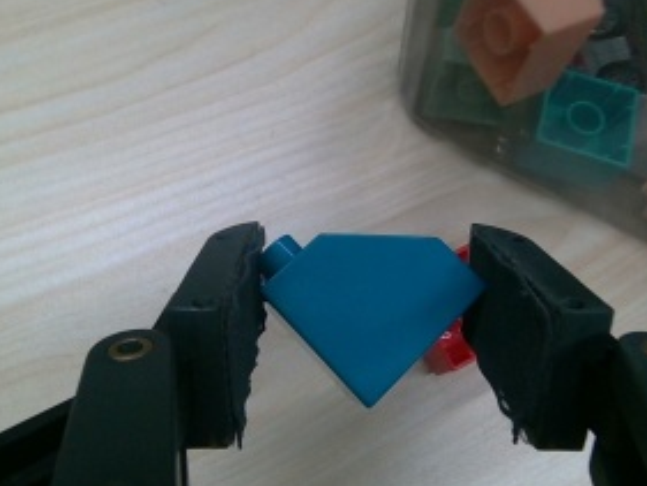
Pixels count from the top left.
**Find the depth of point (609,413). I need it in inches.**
2.8 inches.

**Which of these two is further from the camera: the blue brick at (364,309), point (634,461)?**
The blue brick at (364,309).

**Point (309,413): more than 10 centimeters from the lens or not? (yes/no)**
Yes.

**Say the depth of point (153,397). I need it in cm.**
6.0 centimeters.

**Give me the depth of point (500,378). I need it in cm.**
8.8 centimeters.

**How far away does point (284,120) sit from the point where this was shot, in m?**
0.197 meters.

